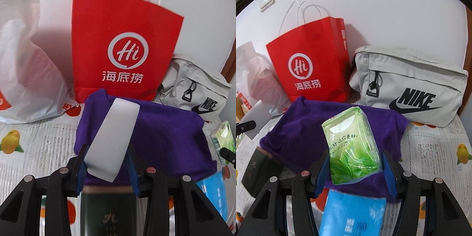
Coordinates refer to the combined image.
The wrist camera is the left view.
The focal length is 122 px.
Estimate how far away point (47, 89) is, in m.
0.219
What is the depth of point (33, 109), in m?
0.216
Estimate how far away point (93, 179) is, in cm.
16.3
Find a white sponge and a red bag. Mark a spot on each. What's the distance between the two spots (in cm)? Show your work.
White sponge: at (113, 139), depth ~ 10.2 cm
Red bag: at (125, 47), depth ~ 20.9 cm
Gap across the image ~ 15.9 cm
Depth gap = 20.9 - 10.2 = 10.7 cm
Straight-line distance = sqrt(gap across the image**2 + depth gap**2) = sqrt(15.9**2 + 10.7**2) = 19.2 cm
